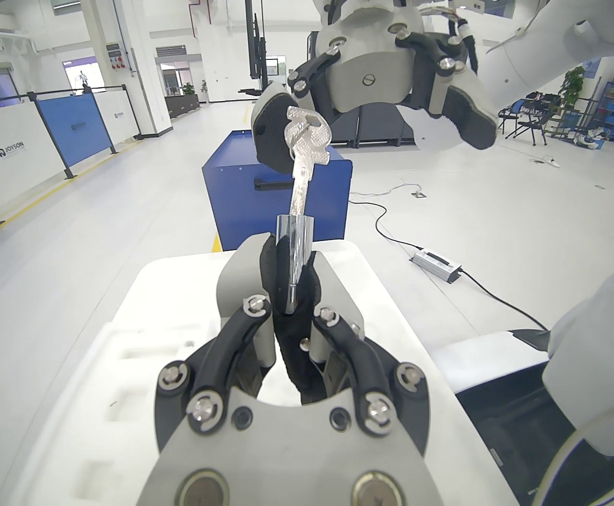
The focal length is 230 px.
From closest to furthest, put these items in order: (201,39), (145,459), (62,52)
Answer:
1. (145,459)
2. (62,52)
3. (201,39)

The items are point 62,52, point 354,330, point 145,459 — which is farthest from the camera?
point 62,52

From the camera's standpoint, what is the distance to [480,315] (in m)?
1.18

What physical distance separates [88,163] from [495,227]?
5.98m

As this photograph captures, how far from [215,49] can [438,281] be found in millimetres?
7236

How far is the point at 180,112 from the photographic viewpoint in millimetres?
6309

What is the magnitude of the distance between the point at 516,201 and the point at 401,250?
5.734 feet

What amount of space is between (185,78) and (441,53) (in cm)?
799.6

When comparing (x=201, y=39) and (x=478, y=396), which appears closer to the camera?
(x=478, y=396)

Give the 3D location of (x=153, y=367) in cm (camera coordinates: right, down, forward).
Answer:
(-22.1, 17.4, 35.3)

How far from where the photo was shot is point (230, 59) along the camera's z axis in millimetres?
5575

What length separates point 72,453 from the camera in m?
0.25

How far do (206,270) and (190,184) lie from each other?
2607 mm

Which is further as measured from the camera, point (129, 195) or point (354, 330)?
point (129, 195)

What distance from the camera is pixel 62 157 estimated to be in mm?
3153

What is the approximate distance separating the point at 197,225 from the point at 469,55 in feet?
6.80

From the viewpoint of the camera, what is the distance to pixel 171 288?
0.54 m

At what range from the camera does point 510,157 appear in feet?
11.54

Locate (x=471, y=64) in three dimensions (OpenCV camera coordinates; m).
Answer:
(0.132, -0.142, 0.156)

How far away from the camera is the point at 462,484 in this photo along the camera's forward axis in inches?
9.80

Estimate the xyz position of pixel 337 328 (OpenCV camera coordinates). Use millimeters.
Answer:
(16, 26, 83)

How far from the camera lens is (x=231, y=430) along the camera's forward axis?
0.06 metres

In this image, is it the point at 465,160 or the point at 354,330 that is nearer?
the point at 354,330
